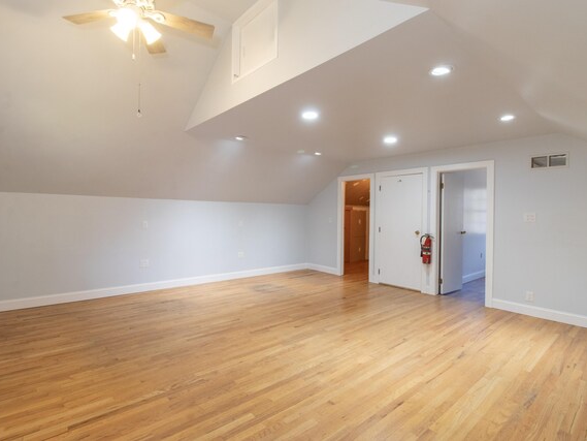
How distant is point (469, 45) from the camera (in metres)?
1.89

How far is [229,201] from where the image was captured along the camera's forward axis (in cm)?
613

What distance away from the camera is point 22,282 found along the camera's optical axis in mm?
4109

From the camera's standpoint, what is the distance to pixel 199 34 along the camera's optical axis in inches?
96.7

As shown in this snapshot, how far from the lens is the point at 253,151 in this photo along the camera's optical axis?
5188 mm

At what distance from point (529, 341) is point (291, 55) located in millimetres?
3645

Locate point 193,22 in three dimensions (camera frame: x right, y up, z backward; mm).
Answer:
(-736, 1454, -2293)

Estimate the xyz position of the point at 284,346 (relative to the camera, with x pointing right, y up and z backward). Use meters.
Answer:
(-0.09, -1.23, -3.07)

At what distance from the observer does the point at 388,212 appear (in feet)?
18.9

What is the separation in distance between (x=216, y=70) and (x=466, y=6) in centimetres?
277

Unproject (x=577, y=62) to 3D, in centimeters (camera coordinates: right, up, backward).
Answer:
(134, 75, -151)

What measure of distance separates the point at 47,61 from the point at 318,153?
12.4ft

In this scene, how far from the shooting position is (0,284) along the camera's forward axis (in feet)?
13.0

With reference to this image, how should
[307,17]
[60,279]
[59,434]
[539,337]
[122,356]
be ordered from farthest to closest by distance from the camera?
1. [60,279]
2. [539,337]
3. [122,356]
4. [307,17]
5. [59,434]

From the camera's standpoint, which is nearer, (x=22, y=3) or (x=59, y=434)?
(x=59, y=434)

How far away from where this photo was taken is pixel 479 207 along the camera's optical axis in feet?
20.0

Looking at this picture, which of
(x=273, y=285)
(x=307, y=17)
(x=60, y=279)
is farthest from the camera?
(x=273, y=285)

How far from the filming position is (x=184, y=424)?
74.5 inches

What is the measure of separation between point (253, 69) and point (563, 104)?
2540 mm

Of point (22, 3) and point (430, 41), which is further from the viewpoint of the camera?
point (22, 3)

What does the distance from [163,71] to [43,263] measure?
312cm

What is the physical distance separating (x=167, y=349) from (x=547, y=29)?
11.3 ft

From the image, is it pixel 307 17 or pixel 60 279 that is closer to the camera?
pixel 307 17
